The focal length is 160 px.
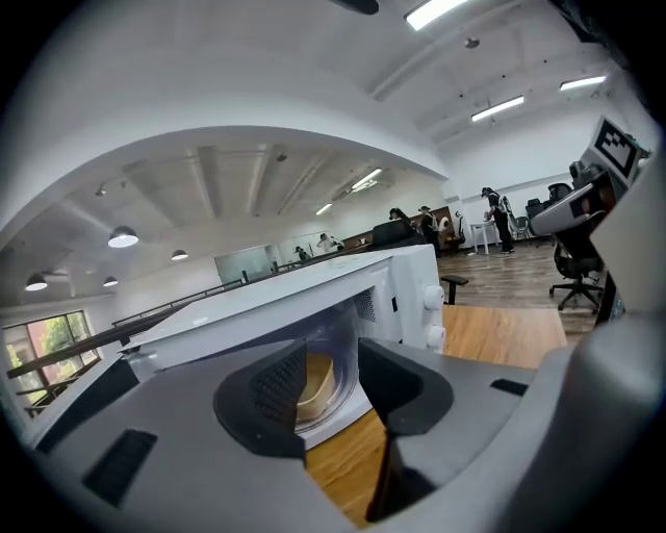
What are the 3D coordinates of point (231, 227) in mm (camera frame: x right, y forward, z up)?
(-3221, 4502, 1208)

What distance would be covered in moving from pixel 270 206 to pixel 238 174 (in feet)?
6.19

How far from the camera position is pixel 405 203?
4.50m

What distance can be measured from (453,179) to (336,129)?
402.6 cm

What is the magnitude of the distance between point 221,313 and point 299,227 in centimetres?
546.6

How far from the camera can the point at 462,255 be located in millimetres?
3437

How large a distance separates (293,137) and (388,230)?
1195mm

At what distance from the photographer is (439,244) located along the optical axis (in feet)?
13.31

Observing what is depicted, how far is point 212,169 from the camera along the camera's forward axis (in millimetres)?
2711

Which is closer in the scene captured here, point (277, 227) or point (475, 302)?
point (475, 302)

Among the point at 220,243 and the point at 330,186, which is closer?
the point at 220,243

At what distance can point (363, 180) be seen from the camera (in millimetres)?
4202

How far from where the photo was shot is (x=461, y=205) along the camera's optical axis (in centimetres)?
344.5

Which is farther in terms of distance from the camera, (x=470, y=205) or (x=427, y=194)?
(x=427, y=194)

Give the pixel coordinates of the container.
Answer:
[316,380]

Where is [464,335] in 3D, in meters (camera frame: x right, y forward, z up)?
(0.333, 0.302, -0.178)

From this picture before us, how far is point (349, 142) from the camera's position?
145.6 cm

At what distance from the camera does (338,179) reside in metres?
4.82
